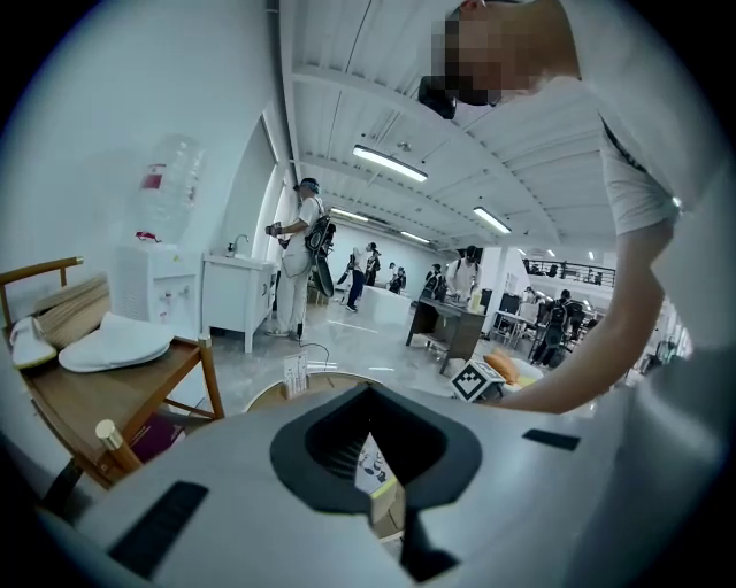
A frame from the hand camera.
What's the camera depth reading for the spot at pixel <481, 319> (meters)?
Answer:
1.85
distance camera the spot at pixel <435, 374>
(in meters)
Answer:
1.79
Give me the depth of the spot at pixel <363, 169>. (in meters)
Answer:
3.15
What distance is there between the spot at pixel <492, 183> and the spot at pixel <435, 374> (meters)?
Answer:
3.27
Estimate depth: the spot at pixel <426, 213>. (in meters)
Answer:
4.33
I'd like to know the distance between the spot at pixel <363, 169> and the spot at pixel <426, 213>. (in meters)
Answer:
2.08
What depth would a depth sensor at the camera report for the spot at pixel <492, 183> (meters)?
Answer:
2.33
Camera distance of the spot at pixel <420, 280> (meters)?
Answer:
4.89
